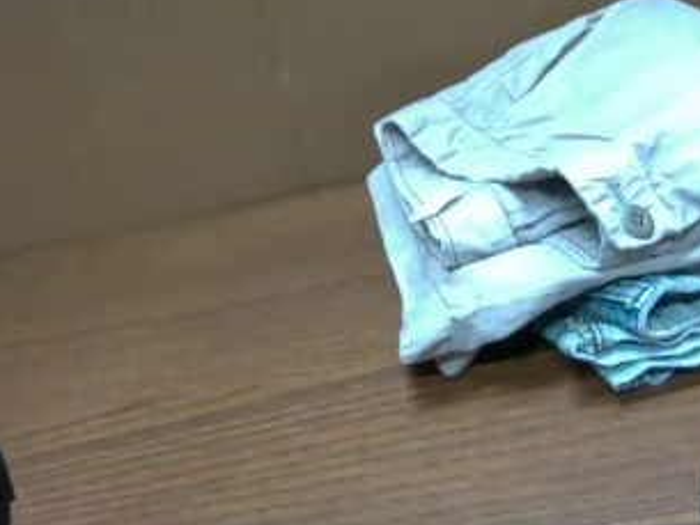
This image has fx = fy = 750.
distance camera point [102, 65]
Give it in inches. 23.2 in
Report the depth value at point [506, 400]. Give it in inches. 14.5 in
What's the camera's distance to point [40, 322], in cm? 57.0 cm
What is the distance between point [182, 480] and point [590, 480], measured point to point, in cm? 19.6 cm
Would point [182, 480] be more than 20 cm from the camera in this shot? yes
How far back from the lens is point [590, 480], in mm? 315 mm
